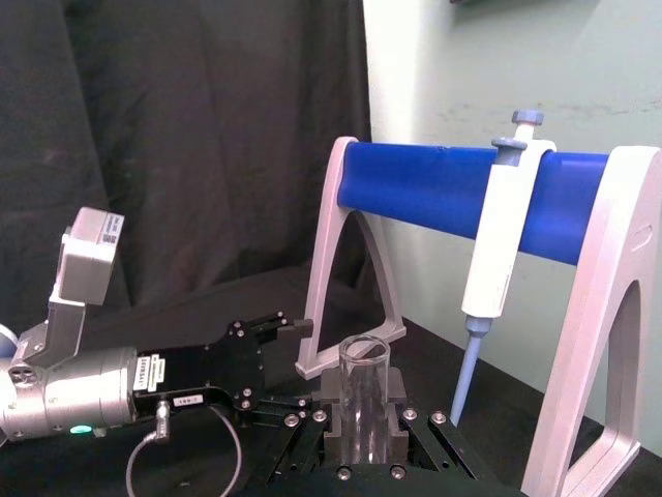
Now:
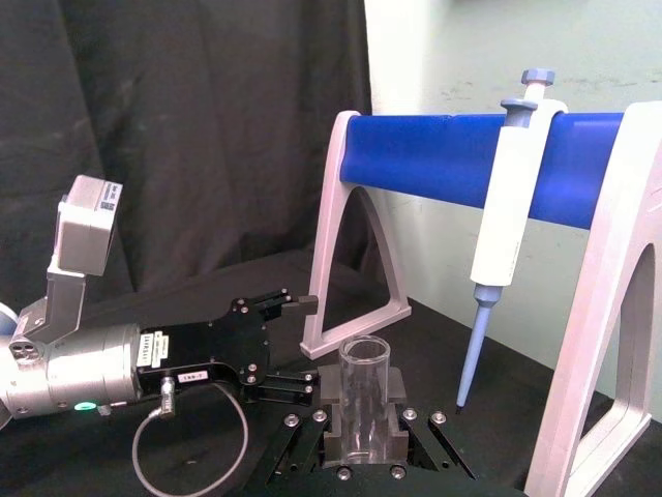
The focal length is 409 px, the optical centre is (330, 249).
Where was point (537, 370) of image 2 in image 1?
[528, 394]
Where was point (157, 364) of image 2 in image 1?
[153, 388]
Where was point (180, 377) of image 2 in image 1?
[175, 401]
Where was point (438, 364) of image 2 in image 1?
[431, 387]
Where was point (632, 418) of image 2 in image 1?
[622, 446]
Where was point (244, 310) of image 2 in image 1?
[240, 333]
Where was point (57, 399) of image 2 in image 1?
[53, 422]
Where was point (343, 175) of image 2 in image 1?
[340, 200]
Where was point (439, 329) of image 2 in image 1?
[433, 351]
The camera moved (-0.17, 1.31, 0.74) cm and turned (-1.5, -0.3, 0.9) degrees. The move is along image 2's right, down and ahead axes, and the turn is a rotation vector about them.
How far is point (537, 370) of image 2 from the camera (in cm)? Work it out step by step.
Same point in image 1: (528, 394)
Lens distortion: small
Without the rotation = (528, 394) rotated by (1.5, 0.3, -0.9) degrees = (531, 379)
Disparity in y = 379 - 370 = 9 px, too small to triangulate
Depth ≈ 45.0 cm
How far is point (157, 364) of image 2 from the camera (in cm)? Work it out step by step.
Same point in image 1: (153, 388)
Lens distortion: small
Without the rotation = (153, 388) rotated by (1.5, 0.3, -0.9) degrees = (159, 379)
Disparity in y = 379 - 364 = 15 px
Pixels from centre = 379 - 249 = 130 px
Depth = (focal length × move down - pixels from centre × move ahead) / disparity = (409 × 1.31 - 130 × 0.74) / 15 = (535.79 - 96.2) / 15 = 439.59 / 15 = 29.3 cm
